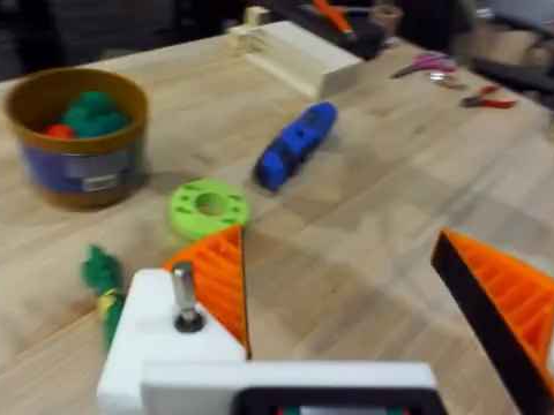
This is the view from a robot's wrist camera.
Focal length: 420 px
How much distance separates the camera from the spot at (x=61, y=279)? Roughly 375 millimeters from the viewpoint.
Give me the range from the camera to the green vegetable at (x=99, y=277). Its depth is about 360 millimeters.
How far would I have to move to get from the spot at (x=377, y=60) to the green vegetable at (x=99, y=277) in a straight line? My estimate is 738 millimeters.
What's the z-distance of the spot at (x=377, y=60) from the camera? Roughly 889 millimeters from the viewpoint.
